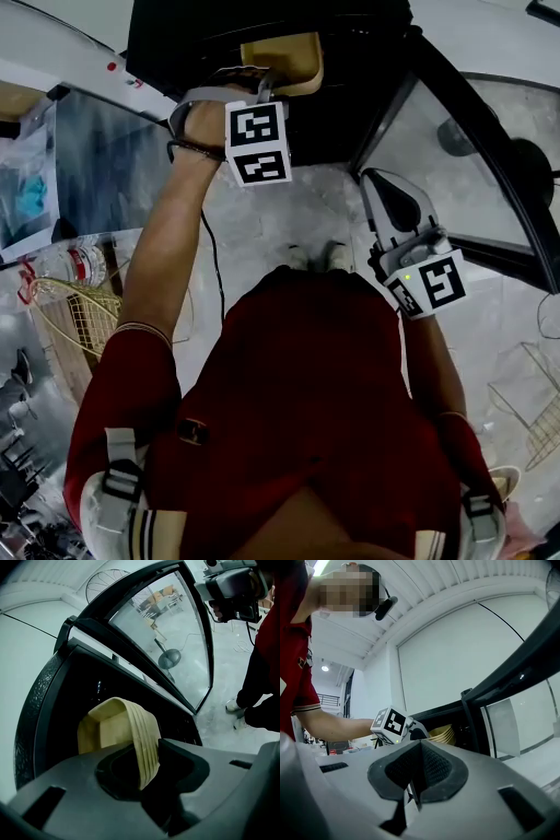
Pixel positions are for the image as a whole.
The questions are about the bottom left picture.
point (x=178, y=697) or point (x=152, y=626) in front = point (x=152, y=626)
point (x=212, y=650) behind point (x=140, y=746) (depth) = 238mm
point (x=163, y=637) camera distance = 198mm
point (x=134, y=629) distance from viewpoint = 146mm
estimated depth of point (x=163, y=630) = 185mm
